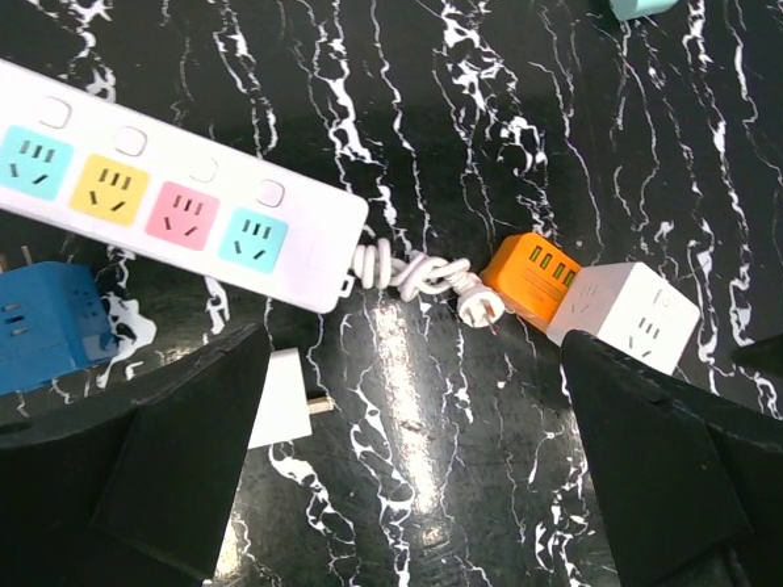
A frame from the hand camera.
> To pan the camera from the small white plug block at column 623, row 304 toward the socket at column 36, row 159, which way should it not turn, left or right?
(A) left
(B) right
(B)
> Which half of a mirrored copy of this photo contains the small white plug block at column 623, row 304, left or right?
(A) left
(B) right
(A)
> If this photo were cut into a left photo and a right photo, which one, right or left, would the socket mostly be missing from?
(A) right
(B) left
(A)
